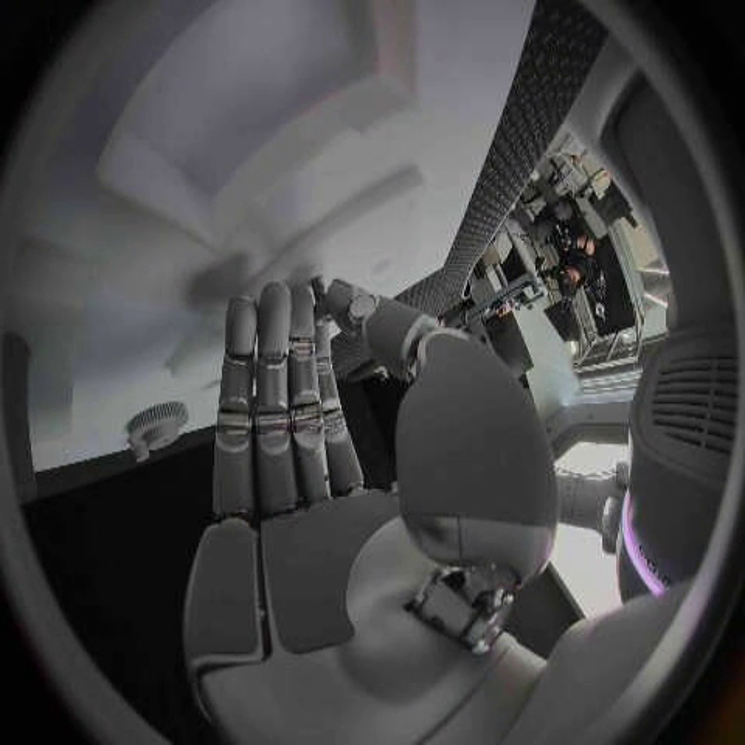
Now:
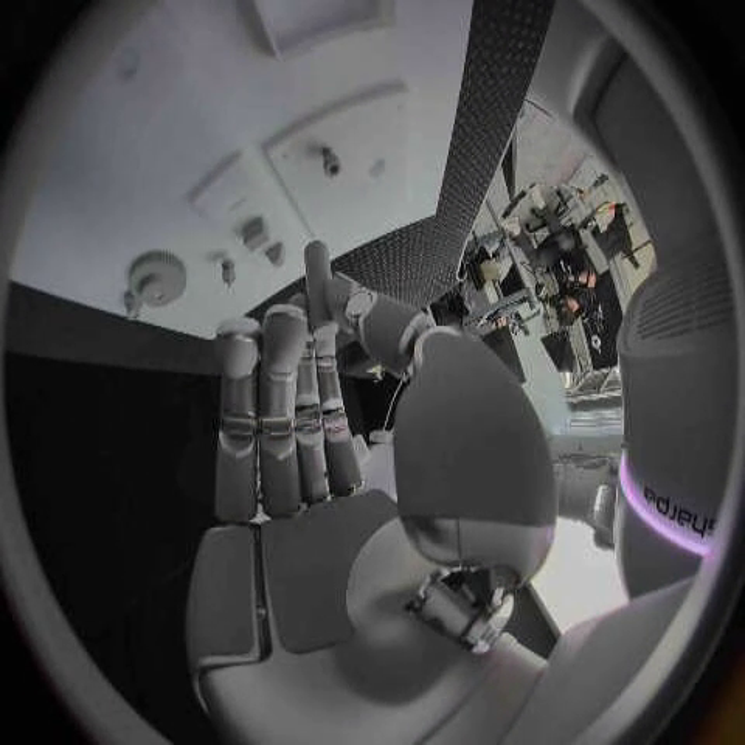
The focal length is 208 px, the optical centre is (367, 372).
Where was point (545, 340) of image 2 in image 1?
[549, 312]
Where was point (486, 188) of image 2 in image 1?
[498, 224]
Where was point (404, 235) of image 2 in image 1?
[410, 290]
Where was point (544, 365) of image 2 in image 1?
[549, 337]
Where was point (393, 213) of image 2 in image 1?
[399, 283]
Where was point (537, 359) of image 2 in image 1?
[542, 331]
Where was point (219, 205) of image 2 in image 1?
[204, 358]
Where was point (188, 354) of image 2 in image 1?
[200, 435]
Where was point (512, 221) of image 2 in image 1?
hidden
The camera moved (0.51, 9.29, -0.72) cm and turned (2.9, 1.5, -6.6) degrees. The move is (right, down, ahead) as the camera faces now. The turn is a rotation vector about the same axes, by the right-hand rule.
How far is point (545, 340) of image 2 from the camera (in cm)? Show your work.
Same point in image 1: (549, 312)
Lens distortion: too large to triangulate
Depth by eye ≈ 241.7 cm
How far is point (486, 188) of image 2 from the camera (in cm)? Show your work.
Same point in image 1: (498, 224)
Lens distortion: too large to triangulate
Depth by eye ≈ 22.8 cm
